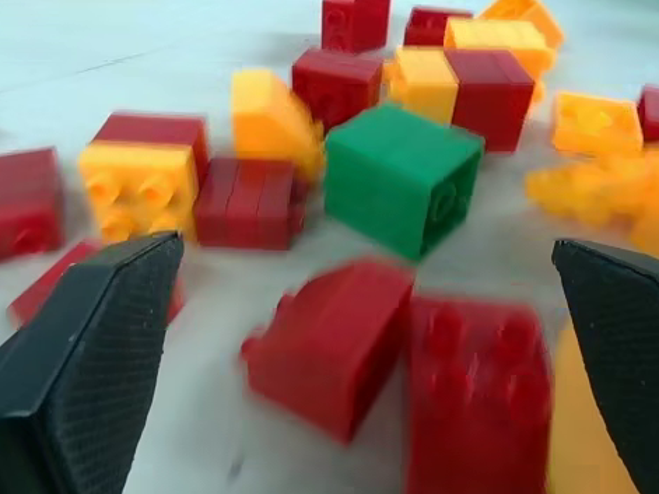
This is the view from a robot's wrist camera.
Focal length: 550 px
What's the camera depth reading for the green block at (400, 178) (m)?
=> Roughly 0.169 metres from the viewpoint.
Tell me the distance from the camera to the spot at pixel (300, 114). Measure in m.
=> The camera is 0.209 metres from the spot at pixel (300, 114).
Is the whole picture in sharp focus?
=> No, much of it looks soft and blurry, especially toward the bottom.
What's the distance from my viewpoint to the spot at pixel (116, 233) (m)?
=> It's roughly 0.174 metres from the lens.
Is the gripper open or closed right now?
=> The gripper is open, with its two dark fingers far apart.
Which is at a greater distance from the camera, the spot at pixel (406, 126) or the spot at pixel (298, 444)?
=> I'd go with the spot at pixel (406, 126).
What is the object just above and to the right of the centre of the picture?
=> It is a green plastic toy block.
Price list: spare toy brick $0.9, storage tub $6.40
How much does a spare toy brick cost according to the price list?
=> $0.9
